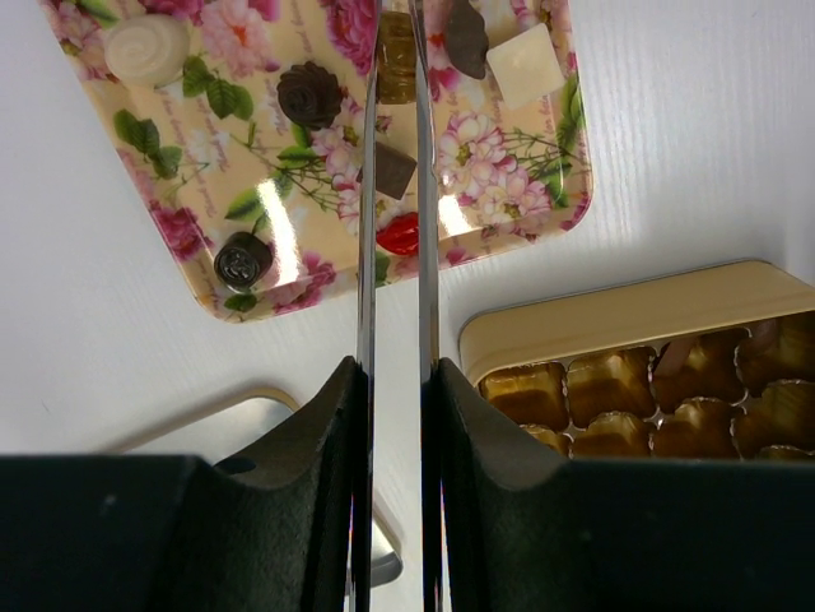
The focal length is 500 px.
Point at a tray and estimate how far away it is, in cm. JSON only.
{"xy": [247, 171], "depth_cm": 25.0}
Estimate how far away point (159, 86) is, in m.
0.23
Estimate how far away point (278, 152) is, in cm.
24.6
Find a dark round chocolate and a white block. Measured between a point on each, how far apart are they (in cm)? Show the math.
Dark round chocolate: pixel (310, 94), depth ≈ 21.9 cm
White block: pixel (525, 66), depth ≈ 21.3 cm
Difference in the image plane ≈ 9.4 cm
Depth difference = 21.9 − 21.3 = 0.6 cm
Total distance = √(difference in the image plane² + depth difference²) = √(9.4² + 0.6²) = 9.4 cm
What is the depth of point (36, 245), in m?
0.27
